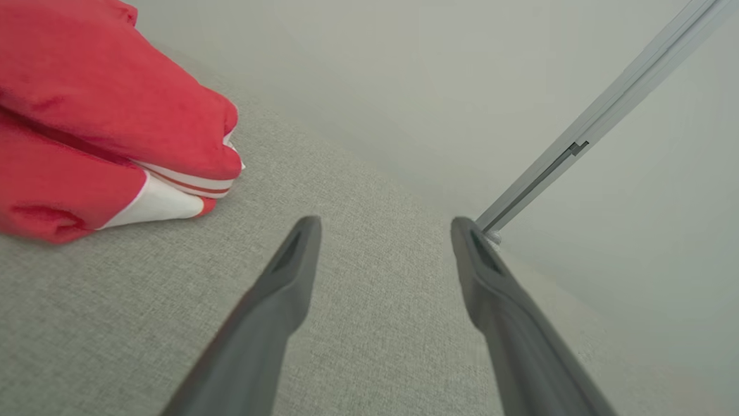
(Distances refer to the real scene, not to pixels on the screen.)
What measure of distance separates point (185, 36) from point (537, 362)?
84.3 cm

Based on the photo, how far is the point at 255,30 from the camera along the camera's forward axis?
2.172 ft

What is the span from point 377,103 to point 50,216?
0.569 metres

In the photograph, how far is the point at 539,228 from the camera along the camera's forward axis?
0.733m

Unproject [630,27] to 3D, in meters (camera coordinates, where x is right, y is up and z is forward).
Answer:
(0.421, 0.294, 0.507)

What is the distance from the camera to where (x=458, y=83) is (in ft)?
2.022

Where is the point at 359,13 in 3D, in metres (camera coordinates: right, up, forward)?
(-0.017, 0.343, 0.600)

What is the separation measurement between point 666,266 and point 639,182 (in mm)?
233

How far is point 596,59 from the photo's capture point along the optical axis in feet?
1.778

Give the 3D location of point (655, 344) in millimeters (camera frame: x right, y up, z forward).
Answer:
(730, -350, 803)

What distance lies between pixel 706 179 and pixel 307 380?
80.6 cm

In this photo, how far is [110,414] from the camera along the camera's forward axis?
14.7 cm

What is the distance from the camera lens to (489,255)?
0.085 meters

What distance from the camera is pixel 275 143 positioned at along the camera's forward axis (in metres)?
0.348

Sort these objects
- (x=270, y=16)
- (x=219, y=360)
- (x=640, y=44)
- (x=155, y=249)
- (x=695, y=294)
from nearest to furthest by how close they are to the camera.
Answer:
(x=219, y=360) < (x=155, y=249) < (x=640, y=44) < (x=270, y=16) < (x=695, y=294)

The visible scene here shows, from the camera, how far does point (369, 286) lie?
0.859 ft

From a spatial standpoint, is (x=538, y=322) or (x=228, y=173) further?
(x=228, y=173)

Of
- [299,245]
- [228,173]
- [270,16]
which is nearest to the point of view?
[299,245]

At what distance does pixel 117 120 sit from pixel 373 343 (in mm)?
196

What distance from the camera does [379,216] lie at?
0.339 metres

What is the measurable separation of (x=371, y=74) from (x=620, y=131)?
0.479 m

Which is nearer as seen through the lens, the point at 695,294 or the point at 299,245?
the point at 299,245
